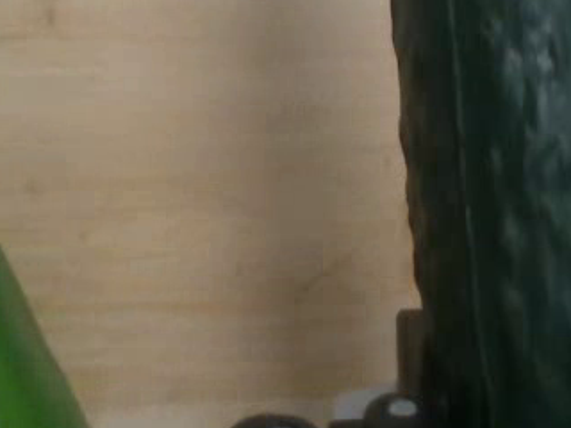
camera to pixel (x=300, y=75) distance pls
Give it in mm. 278
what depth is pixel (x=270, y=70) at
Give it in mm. 278
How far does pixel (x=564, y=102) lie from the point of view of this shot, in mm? 138
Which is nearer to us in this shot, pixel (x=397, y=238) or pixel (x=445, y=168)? pixel (x=445, y=168)
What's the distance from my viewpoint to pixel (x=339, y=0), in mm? 284
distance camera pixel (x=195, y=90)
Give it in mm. 276
